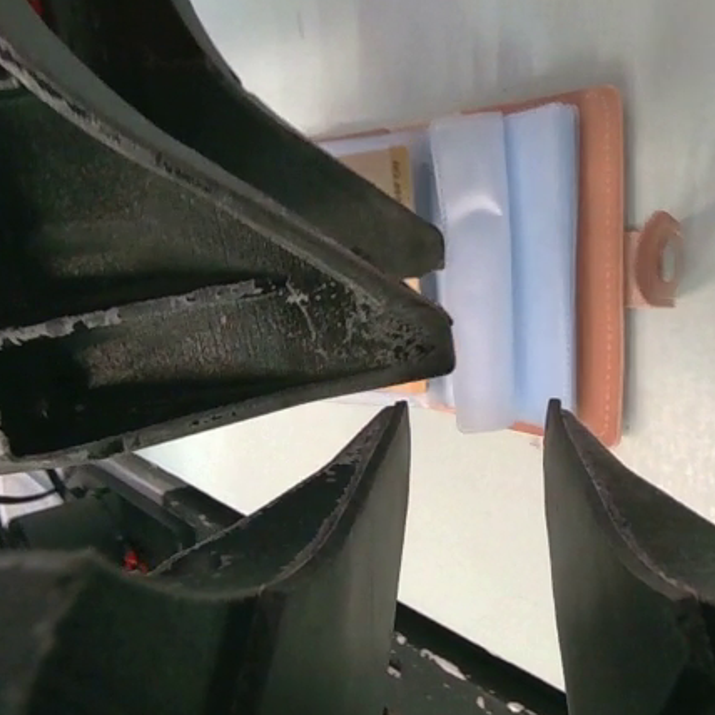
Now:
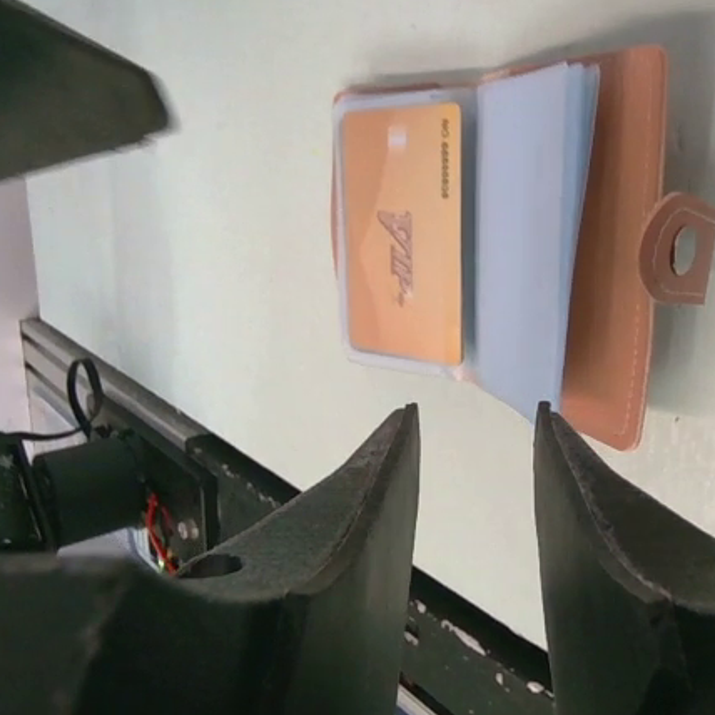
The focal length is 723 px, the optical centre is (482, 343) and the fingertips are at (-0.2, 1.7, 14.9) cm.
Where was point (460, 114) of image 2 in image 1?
[409, 156]
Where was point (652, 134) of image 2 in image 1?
[611, 162]
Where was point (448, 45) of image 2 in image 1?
[398, 95]
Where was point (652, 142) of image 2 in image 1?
[612, 169]
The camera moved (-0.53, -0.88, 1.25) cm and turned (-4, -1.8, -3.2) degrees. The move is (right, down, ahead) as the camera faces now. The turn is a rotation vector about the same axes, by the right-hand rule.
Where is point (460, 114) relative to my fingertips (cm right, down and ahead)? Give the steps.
Same point in image 1: (409, 156)
Lens distortion: small, but the parallax is too slight for a reliable depth
Depth by eye ≈ 22.8 cm
Right of the camera = (x - centre x) · depth / focal length = (460 - 482) · 22.8 / 723 = -0.7 cm
Down from the camera = (y - centre y) · depth / focal length = (114 - 343) · 22.8 / 723 = -7.2 cm
Offset = (right, down, depth) - fingertips = (-0.7, -7.2, 22.8) - (-0.2, 1.7, 14.9) = (-0.5, -8.9, 7.9) cm
Is that point where the fingertips would close? no
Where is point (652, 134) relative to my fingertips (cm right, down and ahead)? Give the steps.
Same point in image 1: (611, 162)
Lens distortion: small
Without the rotation = (611, 162) rotated by (4, 1.8, 3.2) degrees = (649, 114)
Shift in y = 114 - 134 = -20 px
Pixels from centre = 114 - 343 = -229 px
Depth = (focal length · move down - pixels from centre · move ahead) / shift = (723 · (-0.88) - (-229) · 1.25) / (-20) = (-636.24 - (-286.25)) / (-20) = -349.99 / (-20) = 17.5 cm
Right of the camera = (x - centre x) · depth / focal length = (652 - 482) · 17.5 / 723 = 4.1 cm
Down from the camera = (y - centre y) · depth / focal length = (134 - 343) · 17.5 / 723 = -5.1 cm
Offset = (right, down, depth) - fingertips = (4.1, -5.1, 17.5) - (-0.2, 1.7, 14.9) = (4.3, -6.8, 2.6) cm
Is that point where the fingertips would close? no
